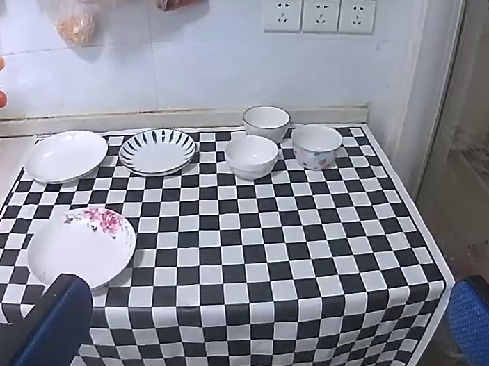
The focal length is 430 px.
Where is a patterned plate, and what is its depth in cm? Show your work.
Location: (155, 151)
Edge pixels: (119, 153), (195, 153)
Apparent size = 195 - 119 = 76 px
Physical size ~ 16.5 cm
Depth = focal length * physical size / apparent size = 430 * 16.5 / 76 = 93.4 cm
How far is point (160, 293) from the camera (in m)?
0.588
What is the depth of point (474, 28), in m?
0.693
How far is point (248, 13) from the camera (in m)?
0.843
